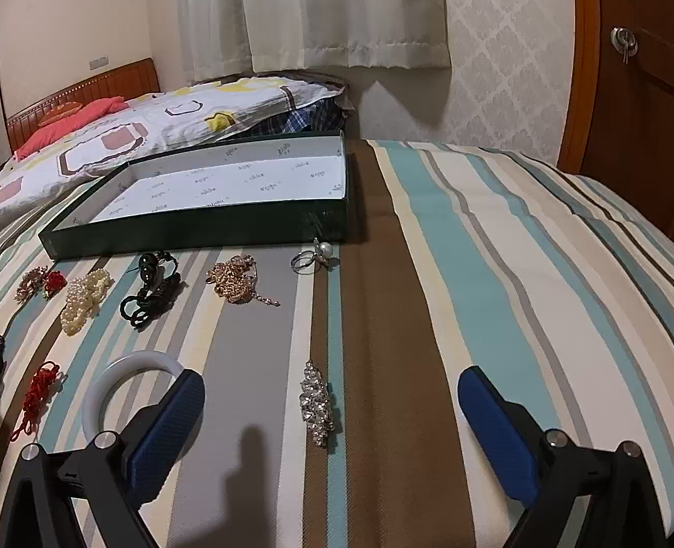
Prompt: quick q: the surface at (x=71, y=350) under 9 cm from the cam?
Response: No

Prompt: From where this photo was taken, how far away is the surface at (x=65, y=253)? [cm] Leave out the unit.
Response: 23.7

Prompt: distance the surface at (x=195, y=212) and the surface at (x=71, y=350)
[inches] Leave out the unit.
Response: 5.5

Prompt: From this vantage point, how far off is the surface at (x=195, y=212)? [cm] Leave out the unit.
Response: 21.6

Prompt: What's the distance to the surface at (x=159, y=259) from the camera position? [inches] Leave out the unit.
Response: 9.0

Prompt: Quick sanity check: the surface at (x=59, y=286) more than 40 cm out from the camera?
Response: No

